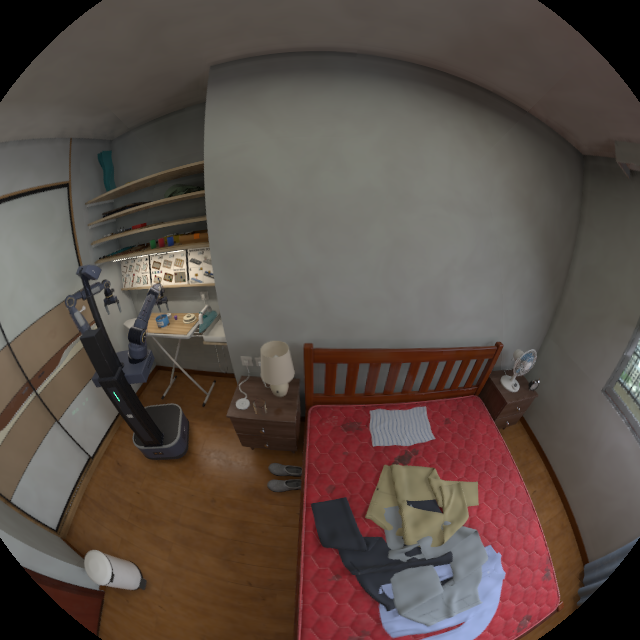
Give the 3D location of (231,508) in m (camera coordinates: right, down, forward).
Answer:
(-0.633, 1.348, 1.199)

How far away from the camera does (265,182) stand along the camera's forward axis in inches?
41.64

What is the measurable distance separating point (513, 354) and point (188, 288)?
9.638 feet

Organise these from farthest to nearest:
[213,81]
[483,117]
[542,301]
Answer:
[542,301] → [483,117] → [213,81]

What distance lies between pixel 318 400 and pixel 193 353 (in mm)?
1515

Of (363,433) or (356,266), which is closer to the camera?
(356,266)

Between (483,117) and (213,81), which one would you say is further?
(483,117)

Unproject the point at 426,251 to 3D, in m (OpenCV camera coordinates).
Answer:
(0.624, -0.401, 1.230)

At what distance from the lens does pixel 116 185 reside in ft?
4.44

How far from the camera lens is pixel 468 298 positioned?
1.37 meters

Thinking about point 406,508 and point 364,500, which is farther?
point 364,500

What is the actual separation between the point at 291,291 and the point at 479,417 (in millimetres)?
1751

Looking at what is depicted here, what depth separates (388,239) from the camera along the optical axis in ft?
3.96

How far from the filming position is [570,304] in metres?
1.20

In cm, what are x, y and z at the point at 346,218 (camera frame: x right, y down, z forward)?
(14.1, -54.0, 115.7)

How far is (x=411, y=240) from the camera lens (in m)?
1.20

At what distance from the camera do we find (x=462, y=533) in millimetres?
717

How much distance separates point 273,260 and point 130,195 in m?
1.70

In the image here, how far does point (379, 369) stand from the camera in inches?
60.91

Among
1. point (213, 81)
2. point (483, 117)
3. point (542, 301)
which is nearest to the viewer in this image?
point (213, 81)

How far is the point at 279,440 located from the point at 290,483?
0.37 m

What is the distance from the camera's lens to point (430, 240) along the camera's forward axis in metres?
1.20

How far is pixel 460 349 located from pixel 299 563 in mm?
1697
